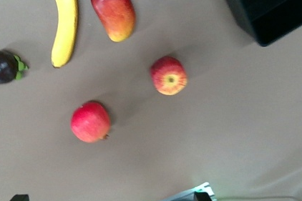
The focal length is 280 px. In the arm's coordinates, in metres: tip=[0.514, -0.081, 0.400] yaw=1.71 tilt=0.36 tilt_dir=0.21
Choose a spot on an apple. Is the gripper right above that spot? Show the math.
Apple: at (169, 75)
Where the gripper would land: (118, 40)
Offset right in the image ≈ 0.089 m
Offset up in the image ≈ -0.062 m
Image right, in the arm's axes = (cos(yaw), sin(yaw)) = (cos(1.71), sin(1.71)) = (-0.139, 0.990)
Image up, in the arm's axes = (-sin(yaw), cos(yaw)) = (-0.990, -0.139)
Move = offset right * image right + offset up * image up = 0.089 * (-0.139, 0.990) + (-0.062) * (-0.990, -0.139) = (0.049, 0.097) m
New position = tip + move = (0.514, -0.081) + (0.049, 0.097) = (0.563, 0.016) m
Distance to move = sqrt(0.049^2 + 0.097^2) = 0.109 m
Lined up (within 0.02 m)? 0.109 >= 0.02, so no
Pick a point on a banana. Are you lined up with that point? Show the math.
Banana: at (62, 9)
Where the gripper would land: (118, 40)
Offset right in the image ≈ -0.094 m
Offset up in the image ≈ 0.056 m
Image right, in the arm's axes = (cos(yaw), sin(yaw)) = (cos(1.71), sin(1.71)) = (-0.139, 0.990)
Image up, in the arm's axes = (-sin(yaw), cos(yaw)) = (-0.990, -0.139)
Move = offset right * image right + offset up * image up = -0.094 * (-0.139, 0.990) + 0.056 * (-0.990, -0.139) = (-0.042, -0.101) m
New position = tip + move = (0.514, -0.081) + (-0.042, -0.101) = (0.472, -0.182) m
Distance to move = sqrt((-0.042)^2 + (-0.101)^2) = 0.109 m
Lined up (within 0.02 m)? 0.109 >= 0.02, so no
